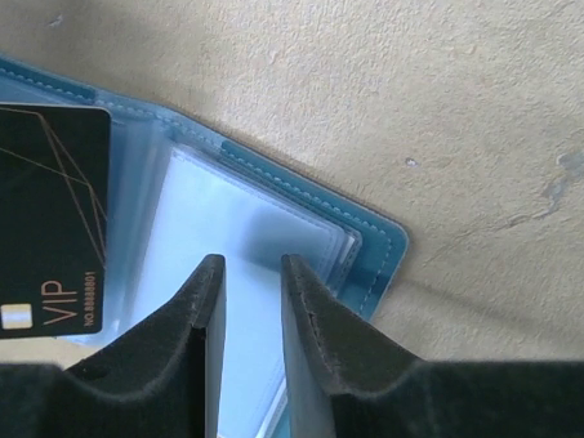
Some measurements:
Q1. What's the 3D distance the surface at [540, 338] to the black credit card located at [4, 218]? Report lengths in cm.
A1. 14.4 centimetres

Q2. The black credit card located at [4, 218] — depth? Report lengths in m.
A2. 0.147 metres

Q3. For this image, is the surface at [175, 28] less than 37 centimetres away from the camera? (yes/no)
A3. yes

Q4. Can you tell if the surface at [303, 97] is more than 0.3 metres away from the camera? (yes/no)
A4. no

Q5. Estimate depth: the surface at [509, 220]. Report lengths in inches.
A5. 5.4 inches

